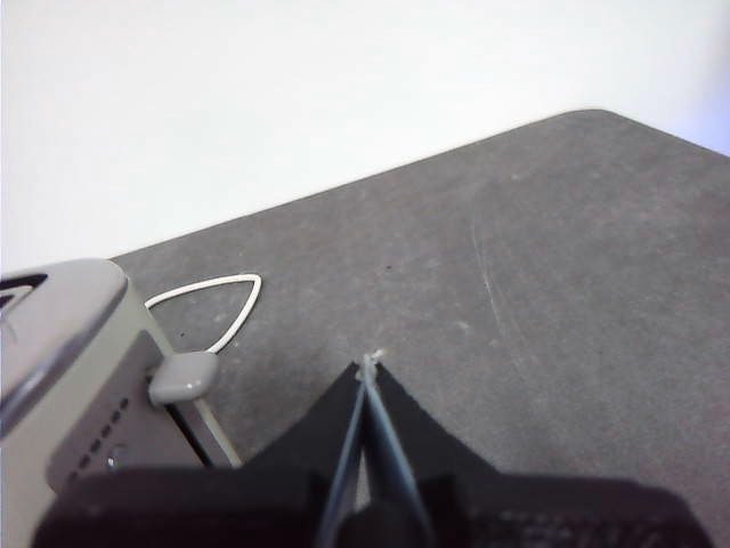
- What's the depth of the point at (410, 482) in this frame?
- About 7.9 centimeters.
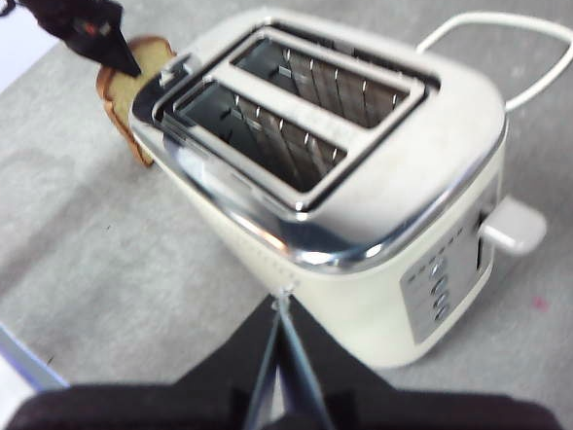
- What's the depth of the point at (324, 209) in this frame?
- About 21.9 centimeters.
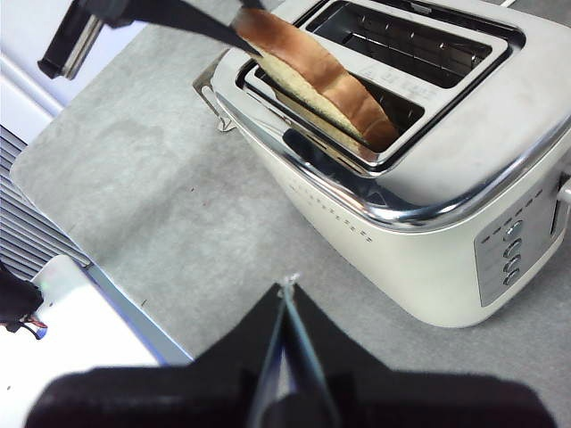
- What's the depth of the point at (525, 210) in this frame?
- About 21.8 centimeters.
